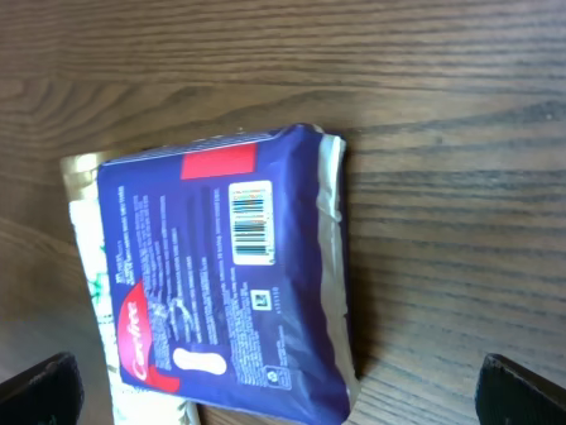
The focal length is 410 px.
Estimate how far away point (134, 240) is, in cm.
19.7
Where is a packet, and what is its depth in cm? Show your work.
Pixel: (222, 215)
Endpoints: (219, 137), (234, 409)
Size in the image = sqrt((234 - 219)^2 + (409 - 137)^2) = 272 px
True size ≈ 12.0 cm
Distance from the camera = focal length * true size / size in the image = 410 * 12.0 / 272 = 18.1 cm
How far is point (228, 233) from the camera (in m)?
0.166
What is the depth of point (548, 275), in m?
0.160
